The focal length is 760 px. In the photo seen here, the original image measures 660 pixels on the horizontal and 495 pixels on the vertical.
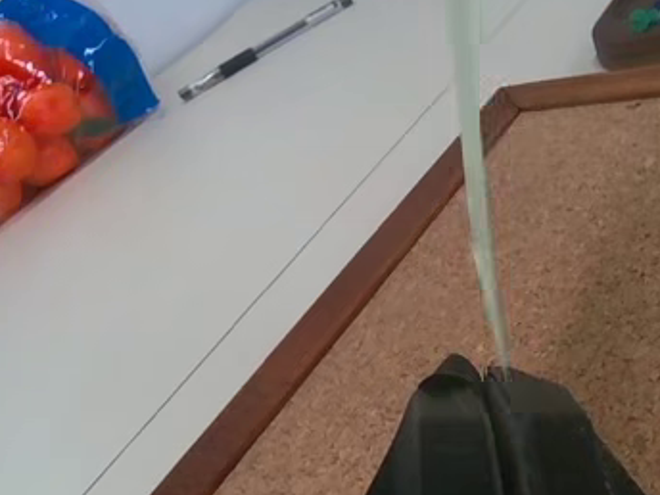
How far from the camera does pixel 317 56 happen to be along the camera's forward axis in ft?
1.663

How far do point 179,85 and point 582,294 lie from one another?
507 mm

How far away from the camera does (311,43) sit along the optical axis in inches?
21.58

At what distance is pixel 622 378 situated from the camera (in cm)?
14.9

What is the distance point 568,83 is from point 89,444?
8.08 inches

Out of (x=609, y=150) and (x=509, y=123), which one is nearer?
(x=609, y=150)

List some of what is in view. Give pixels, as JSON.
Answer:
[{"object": "green note", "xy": [467, 150]}]

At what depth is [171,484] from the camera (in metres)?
0.191

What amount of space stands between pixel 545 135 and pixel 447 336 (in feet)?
0.320

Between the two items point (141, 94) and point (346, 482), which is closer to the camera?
point (346, 482)

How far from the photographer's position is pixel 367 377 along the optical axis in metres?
0.192

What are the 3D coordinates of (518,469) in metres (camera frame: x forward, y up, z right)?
(0.067, -0.021, 0.017)

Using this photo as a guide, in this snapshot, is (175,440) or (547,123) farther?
(547,123)

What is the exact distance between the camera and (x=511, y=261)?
202 mm

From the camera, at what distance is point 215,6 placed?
2.495ft

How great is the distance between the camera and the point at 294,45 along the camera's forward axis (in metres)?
0.567

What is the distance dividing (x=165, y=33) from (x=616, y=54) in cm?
51.6

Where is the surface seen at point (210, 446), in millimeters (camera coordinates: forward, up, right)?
(197, -52, -31)
